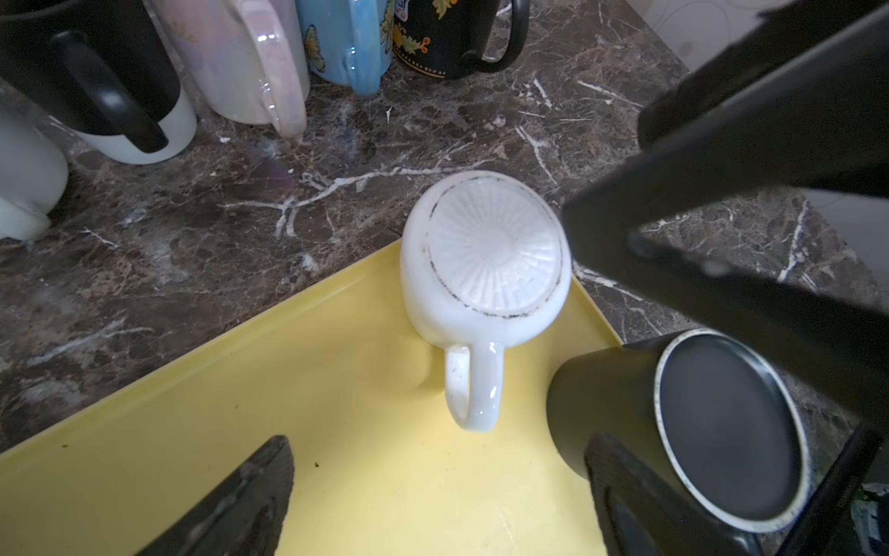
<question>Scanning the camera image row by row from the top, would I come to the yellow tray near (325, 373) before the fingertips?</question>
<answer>yes</answer>
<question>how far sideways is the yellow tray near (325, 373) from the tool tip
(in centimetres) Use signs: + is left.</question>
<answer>7.4</answer>
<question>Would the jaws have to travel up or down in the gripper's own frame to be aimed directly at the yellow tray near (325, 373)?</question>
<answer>down</answer>
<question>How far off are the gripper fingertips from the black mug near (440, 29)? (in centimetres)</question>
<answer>30.9</answer>
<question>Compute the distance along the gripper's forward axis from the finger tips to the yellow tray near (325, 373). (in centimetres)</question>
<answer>9.6</answer>
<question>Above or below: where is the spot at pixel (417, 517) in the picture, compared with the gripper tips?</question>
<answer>below</answer>
